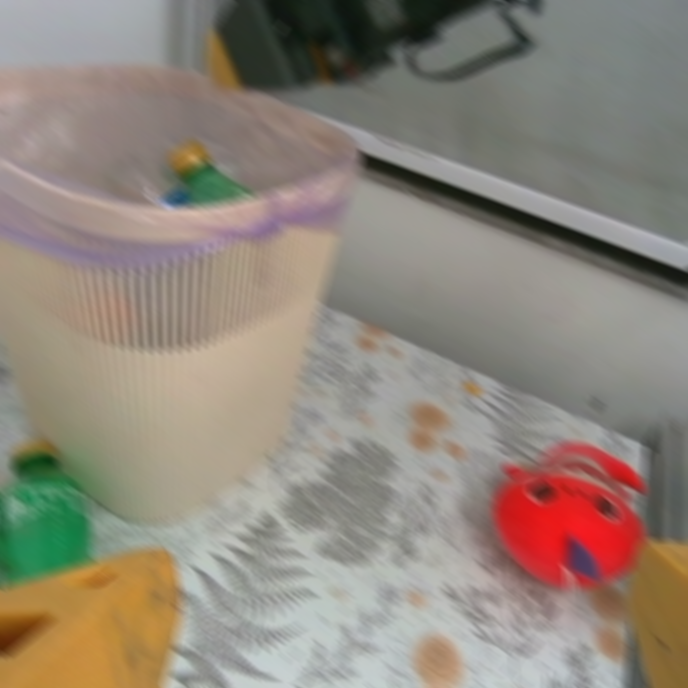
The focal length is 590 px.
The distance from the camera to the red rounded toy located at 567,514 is nineteen inches.
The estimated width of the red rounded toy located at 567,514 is five inches.
